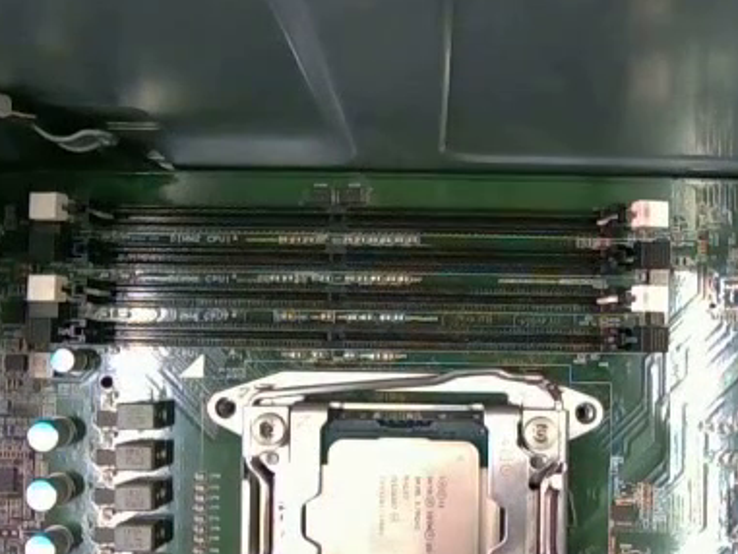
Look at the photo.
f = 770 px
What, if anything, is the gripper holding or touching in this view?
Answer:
Nothing; no gripper is visible.
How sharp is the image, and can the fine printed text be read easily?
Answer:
The image is somewhat soft, and the fine printed text is difficult to read.
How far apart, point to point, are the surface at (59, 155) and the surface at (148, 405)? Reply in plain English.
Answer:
My estimate is 6.8 cm.
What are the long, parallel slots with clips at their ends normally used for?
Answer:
Holding computer memory modules.
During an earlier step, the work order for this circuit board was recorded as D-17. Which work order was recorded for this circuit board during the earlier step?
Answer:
Work order D-17.
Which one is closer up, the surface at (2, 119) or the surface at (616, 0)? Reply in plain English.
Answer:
It looks like the surface at (616, 0) is nearer.
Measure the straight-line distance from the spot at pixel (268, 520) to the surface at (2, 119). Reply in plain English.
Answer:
Approximately 11.2 cm.
